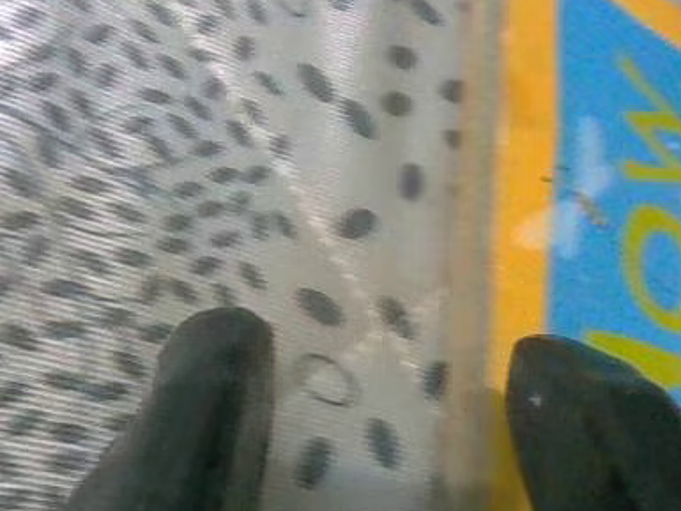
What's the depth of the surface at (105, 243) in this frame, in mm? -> approximately 107 mm
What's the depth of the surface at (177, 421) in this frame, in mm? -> approximately 78 mm
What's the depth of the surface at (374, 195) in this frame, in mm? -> approximately 132 mm
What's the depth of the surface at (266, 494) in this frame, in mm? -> approximately 105 mm
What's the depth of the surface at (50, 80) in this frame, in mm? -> approximately 111 mm
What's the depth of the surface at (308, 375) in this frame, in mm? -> approximately 115 mm
